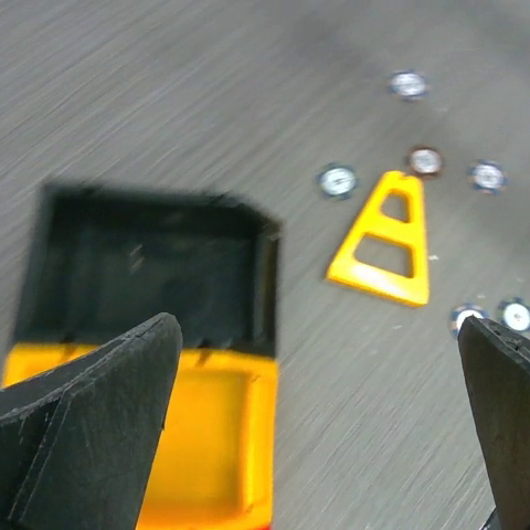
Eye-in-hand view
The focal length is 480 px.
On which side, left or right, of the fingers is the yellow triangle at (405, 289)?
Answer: I'd say right.
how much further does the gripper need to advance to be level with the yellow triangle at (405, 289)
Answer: 18.9 centimetres or so.
